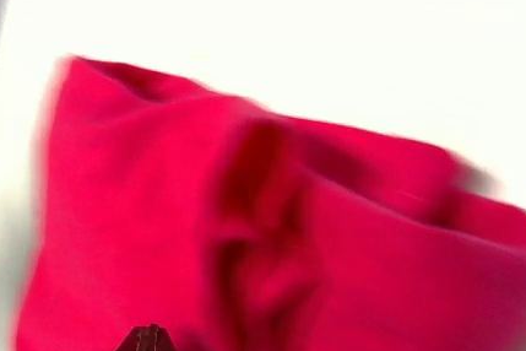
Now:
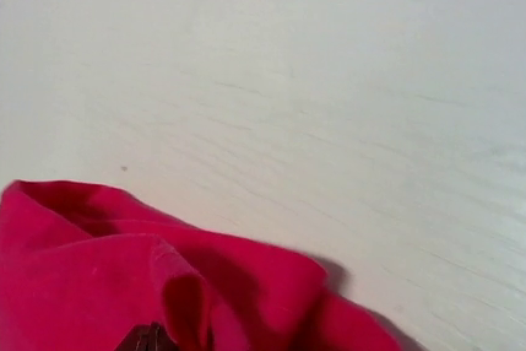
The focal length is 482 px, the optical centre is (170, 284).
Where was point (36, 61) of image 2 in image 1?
out of view
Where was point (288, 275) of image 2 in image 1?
[432, 171]
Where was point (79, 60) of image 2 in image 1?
out of view
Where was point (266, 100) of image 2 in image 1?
out of view
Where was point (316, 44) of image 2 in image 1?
out of view
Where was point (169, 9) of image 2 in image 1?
out of view
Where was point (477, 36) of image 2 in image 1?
out of view
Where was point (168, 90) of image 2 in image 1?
out of view
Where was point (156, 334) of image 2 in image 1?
on the gripper
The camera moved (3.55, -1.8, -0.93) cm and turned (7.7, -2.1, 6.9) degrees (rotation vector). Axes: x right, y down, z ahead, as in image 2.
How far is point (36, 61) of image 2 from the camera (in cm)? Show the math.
In image 1: out of view, so can't triangulate
Depth ~ 41.7 cm
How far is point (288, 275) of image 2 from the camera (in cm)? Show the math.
In image 1: (432, 171)
Lens distortion: small
With the camera's turn undone = (432, 171) rotated by (-7.7, 2.1, -6.9) degrees = (436, 205)
Disparity in x = 436 - 288 = 148 px
Pixels from centre = 436 - 170 = 266 px
Depth = (focal length * move right - pixels from centre * move ahead) / disparity = (482 * 3.55 - 266 * (-0.93)) / 148 = (1711.1 - (-247.38)) / 148 = 1958.48 / 148 = 13.2 cm
